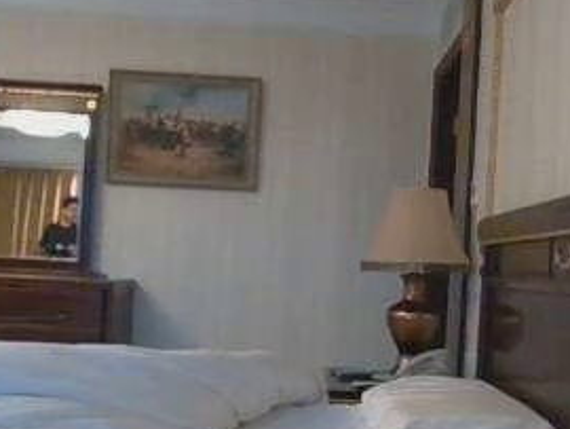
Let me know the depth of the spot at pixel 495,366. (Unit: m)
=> 2.478 metres.
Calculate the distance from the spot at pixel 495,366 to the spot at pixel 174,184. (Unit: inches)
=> 95.8 inches.
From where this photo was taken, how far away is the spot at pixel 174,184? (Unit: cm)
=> 448.7 centimetres.
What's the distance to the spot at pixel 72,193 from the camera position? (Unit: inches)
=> 176.5 inches.
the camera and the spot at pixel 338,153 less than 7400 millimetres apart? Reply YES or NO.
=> YES.
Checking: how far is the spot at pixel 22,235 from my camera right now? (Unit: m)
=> 4.483 metres.
